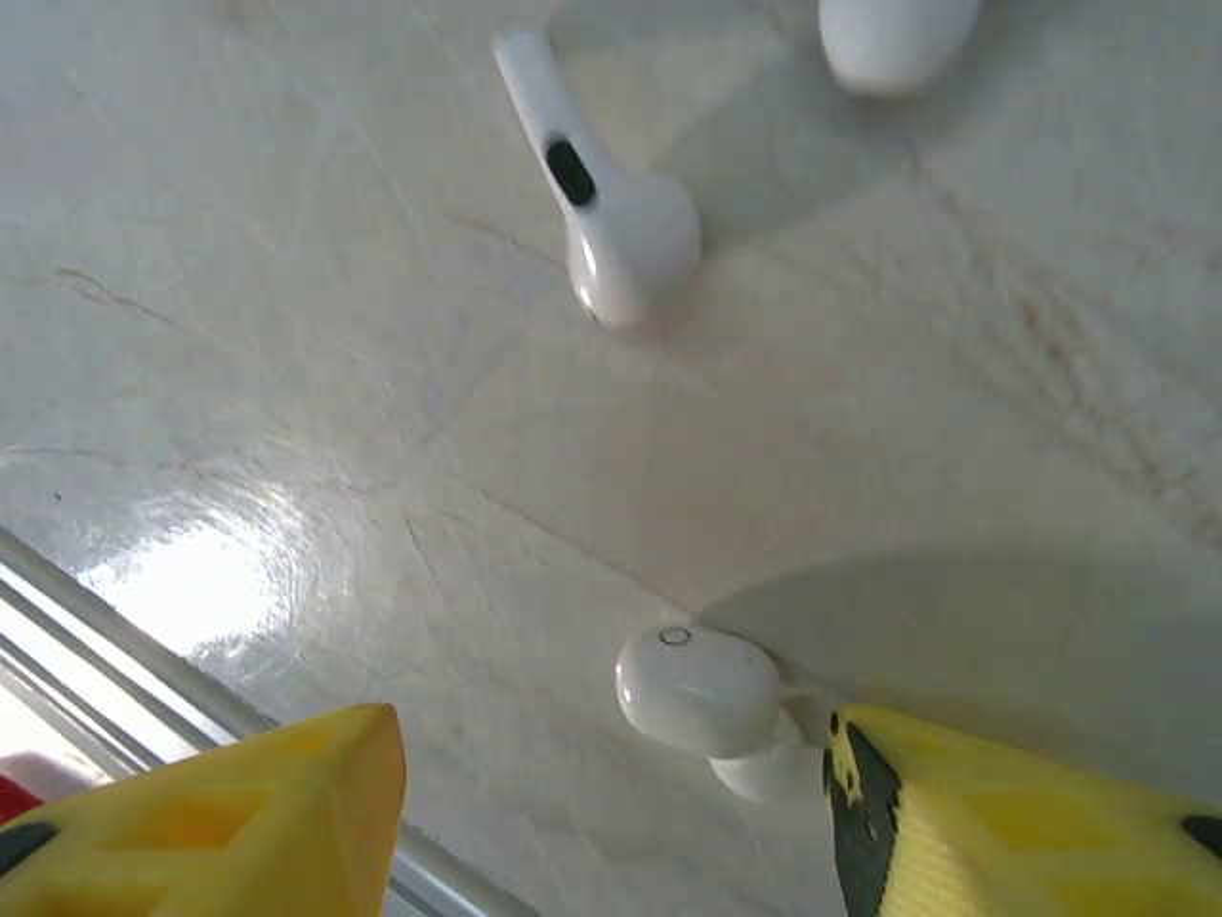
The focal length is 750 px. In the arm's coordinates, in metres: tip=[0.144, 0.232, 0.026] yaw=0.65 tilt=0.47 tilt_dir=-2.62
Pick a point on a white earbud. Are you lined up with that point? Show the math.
White earbud: pixel (699, 692)
Going straight down, the gripper lands at: (641, 704)
Gap right in the image ≈ 0.008 m
Gap up in the image ≈ 0.004 m
Image right, in the arm's axes = (cos(yaw), sin(yaw)) = (cos(0.65), sin(0.65)) = (0.796, 0.605)
Image up, in the arm's axes = (-sin(yaw), cos(yaw)) = (-0.605, 0.796)
Move = gap right · image right + gap up · image up = 0.008 · (0.796, 0.605) + 0.004 · (-0.605, 0.796) = (0.004, 0.008) m
Target = tip + move = (0.144, 0.232) + (0.004, 0.008) = (0.148, 0.240) m
Length of the move = √(0.004² + 0.008²) = 0.009 m
Lined up (within 0.02 m)? 0.009 < 0.02, so yes
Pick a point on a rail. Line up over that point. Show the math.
Rail: pixel (115, 650)
Going straight down, the gripper lands at: (641, 704)
Gap right in the image ≈ -0.162 m
Gap up in the image ≈ -0.055 m (as if seen from straight overhead; perspective puts the point's pixel above the landing spot)
Image right, in the arm's axes = (cos(yaw), sin(yaw)) = (cos(0.65), sin(0.65)) = (0.796, 0.605)
Image up, in the arm's axes = (-sin(yaw), cos(yaw)) = (-0.605, 0.796)
Move = gap right · image right + gap up · image up = -0.162 · (0.796, 0.605) + (-0.055) · (-0.605, 0.796) = (-0.096, -0.142) m
Target = tip + move = (0.144, 0.232) + (-0.096, -0.142) = (0.048, 0.090) m
Length of the move = √((-0.096)² + (-0.142)²) = 0.171 m
Lined up to begin with (within 0.02 m)? 0.171 ≥ 0.02, so no
